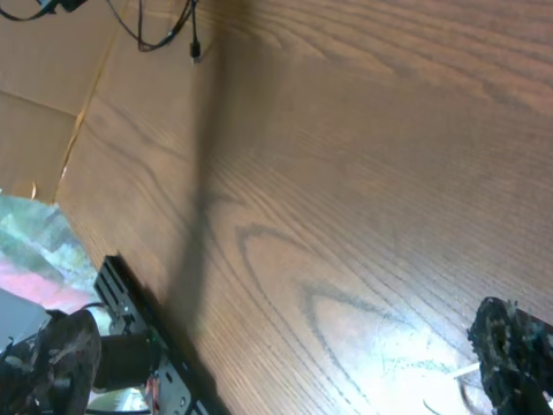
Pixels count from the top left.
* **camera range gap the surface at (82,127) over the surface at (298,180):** 423 mm
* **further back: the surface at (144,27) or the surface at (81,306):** the surface at (81,306)
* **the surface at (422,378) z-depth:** 280 mm
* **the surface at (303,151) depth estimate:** 392 mm
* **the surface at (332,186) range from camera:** 362 mm
